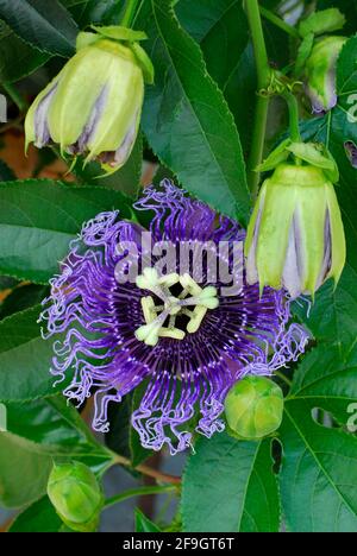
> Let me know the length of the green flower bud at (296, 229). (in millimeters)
I'd guess 48 mm.
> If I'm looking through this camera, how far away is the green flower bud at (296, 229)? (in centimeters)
Estimated at 40.8 cm.
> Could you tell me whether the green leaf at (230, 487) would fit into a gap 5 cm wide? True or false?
true
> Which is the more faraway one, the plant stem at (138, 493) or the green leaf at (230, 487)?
The plant stem is more distant.
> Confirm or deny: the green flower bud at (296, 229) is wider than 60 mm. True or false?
false
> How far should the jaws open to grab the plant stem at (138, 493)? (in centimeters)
0.4 cm wide.
